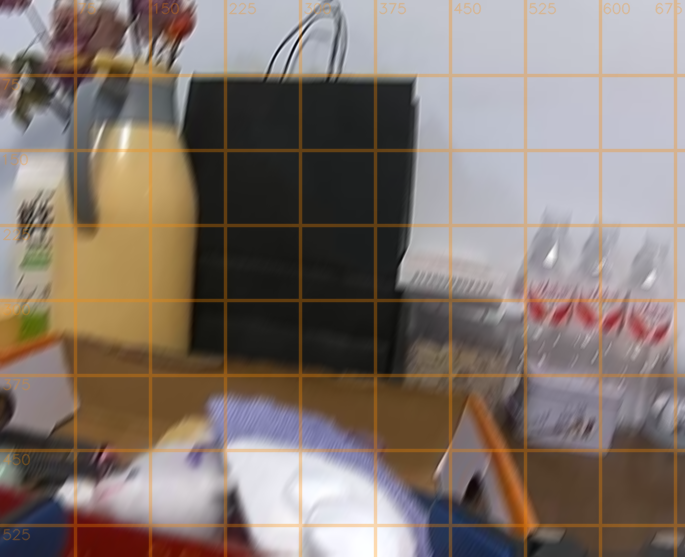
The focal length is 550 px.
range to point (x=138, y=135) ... 453 millimetres
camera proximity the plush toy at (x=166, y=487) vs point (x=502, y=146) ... The plush toy at (x=166, y=487)
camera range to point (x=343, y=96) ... 537 millimetres
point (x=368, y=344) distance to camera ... 544 millimetres
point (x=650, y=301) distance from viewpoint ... 550 millimetres
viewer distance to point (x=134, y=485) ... 217 millimetres
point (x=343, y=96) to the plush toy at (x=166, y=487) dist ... 427 millimetres
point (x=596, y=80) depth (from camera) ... 587 millimetres
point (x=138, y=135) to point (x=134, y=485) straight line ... 333 millimetres
